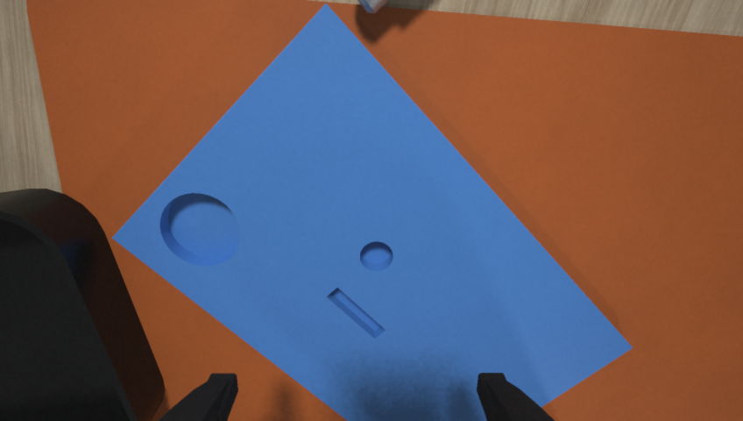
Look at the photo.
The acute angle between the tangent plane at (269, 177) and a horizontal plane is 0°.
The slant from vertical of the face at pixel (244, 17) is 90°.
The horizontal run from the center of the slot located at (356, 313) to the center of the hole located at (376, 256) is 3cm.
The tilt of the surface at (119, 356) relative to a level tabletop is 90°.
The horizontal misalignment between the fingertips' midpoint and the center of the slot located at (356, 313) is 1cm.
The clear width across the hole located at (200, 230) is 3cm.
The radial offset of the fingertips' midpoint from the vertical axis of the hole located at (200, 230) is 7cm.
